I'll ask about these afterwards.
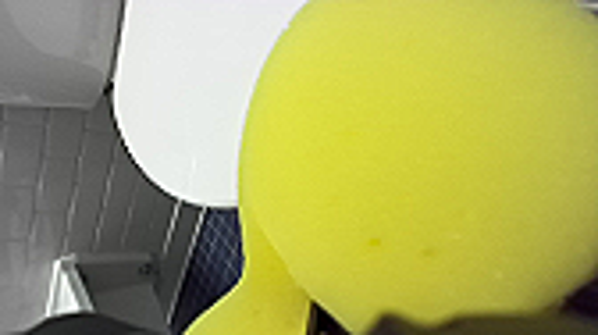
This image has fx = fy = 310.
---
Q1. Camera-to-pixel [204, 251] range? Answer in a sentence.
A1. The distance between the lens and pixel [204, 251] is 1157 mm.

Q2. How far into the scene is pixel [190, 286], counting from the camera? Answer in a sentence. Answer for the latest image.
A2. Along the camera's viewing axis, pixel [190, 286] is 1214 mm out.

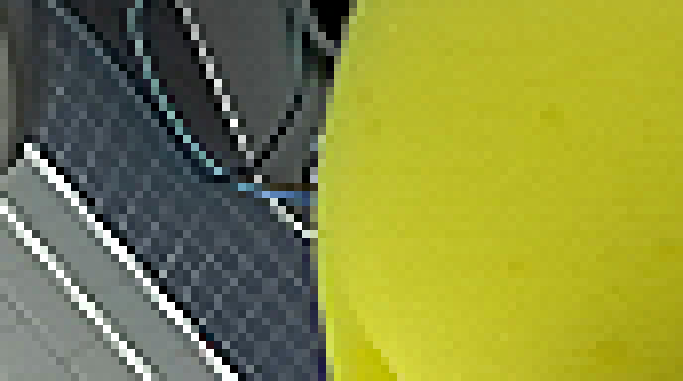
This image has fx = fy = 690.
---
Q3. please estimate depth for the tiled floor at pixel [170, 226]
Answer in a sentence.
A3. Judging by eye, the tiled floor at pixel [170, 226] is 1036 mm from the camera.

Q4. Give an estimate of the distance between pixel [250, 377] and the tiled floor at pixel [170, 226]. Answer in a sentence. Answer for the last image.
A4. A string stretched from pixel [250, 377] to the tiled floor at pixel [170, 226] would measure 249 mm.

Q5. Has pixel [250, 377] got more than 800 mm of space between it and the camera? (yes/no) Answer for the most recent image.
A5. yes

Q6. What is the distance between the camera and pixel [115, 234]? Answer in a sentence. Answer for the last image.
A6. The distance between the camera and pixel [115, 234] comes out to 1123 mm.

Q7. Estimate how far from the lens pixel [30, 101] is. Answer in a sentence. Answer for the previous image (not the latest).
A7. The distance between the lens and pixel [30, 101] is 603 mm.

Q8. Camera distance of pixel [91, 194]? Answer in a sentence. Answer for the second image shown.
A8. Looking through the camera, pixel [91, 194] is about 1118 mm away.

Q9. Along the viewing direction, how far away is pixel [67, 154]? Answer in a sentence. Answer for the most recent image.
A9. Along the camera's viewing axis, pixel [67, 154] is 1117 mm out.

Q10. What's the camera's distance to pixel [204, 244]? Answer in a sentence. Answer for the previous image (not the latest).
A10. Seen from the camera, pixel [204, 244] lies at a depth of 1159 mm.

